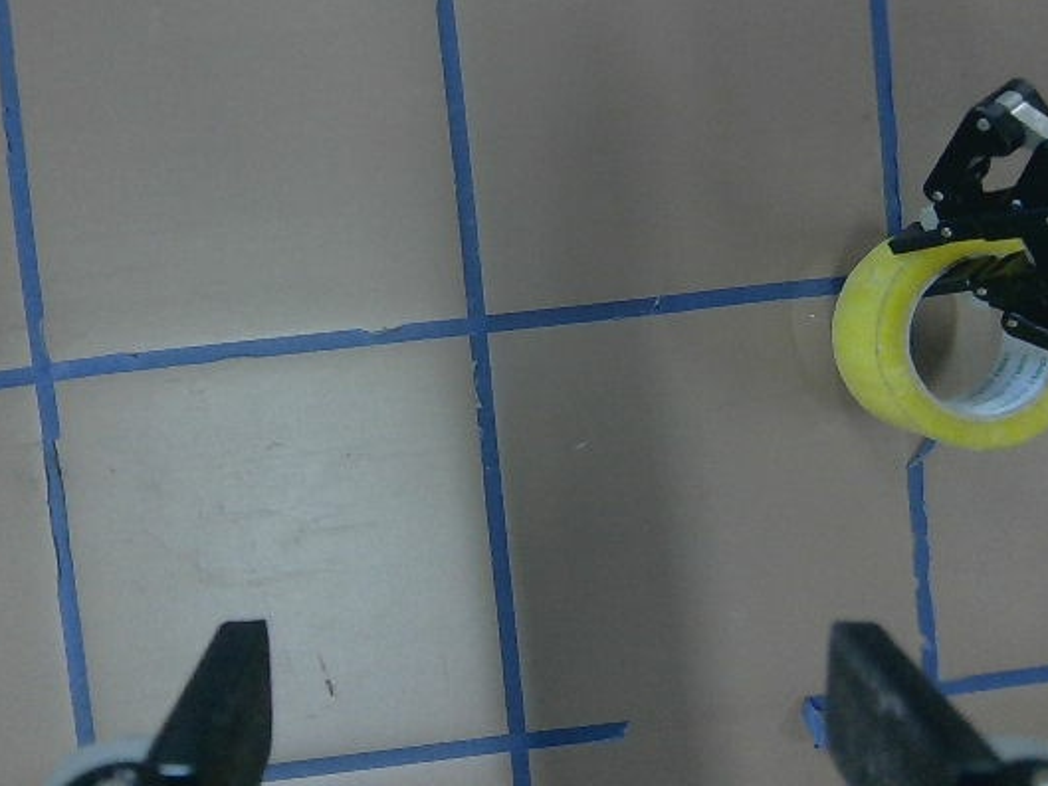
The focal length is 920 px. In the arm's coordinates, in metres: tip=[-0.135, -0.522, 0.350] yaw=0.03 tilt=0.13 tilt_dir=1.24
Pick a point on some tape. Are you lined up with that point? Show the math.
Tape: pixel (1031, 385)
Going straight down, the gripper lands at: (469, 424)
Offset right in the image ≈ 0.286 m
Offset up in the image ≈ 0.018 m
Image right, in the arm's axes = (cos(yaw), sin(yaw)) = (cos(0.03), sin(0.03)) = (1.000, 0.030)
Image up, in the arm's axes = (-sin(yaw), cos(yaw)) = (-0.030, 1.000)
Move = offset right · image right + offset up · image up = 0.286 · (1.000, 0.030) + 0.018 · (-0.030, 1.000) = (0.285, 0.027) m
Target = tip + move = (-0.135, -0.522) + (0.285, 0.027) = (0.150, -0.495) m
Distance to move = √(0.285² + 0.027²) = 0.286 m
Lined up (within 0.02 m)? 0.286 ≥ 0.02, so no
